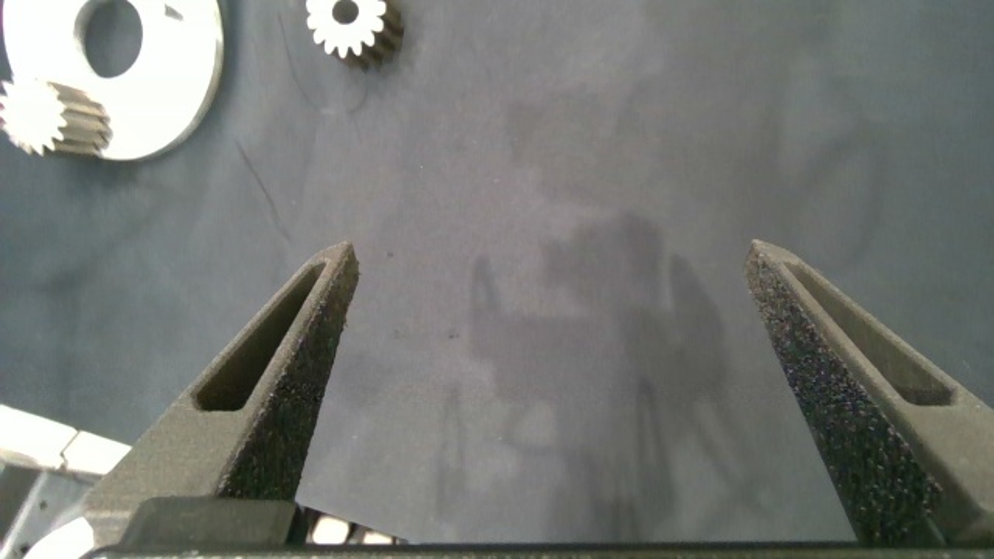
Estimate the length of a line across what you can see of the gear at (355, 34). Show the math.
True size: about 4.3 cm
Edge pixels: (314, 34), (401, 34)
Size in pixels = 401 - 314 = 87 px
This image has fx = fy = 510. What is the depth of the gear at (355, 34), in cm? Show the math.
Depth = focal length * true size / size in pixels = 510 * 4.3 / 87 = 25.2 cm
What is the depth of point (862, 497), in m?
0.08
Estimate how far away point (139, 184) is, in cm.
30.7
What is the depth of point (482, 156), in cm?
26.9
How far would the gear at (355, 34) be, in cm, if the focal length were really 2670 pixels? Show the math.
Depth = focal length * true size / size in pixels = 2670 * 4.3 / 87 = 132.0 cm
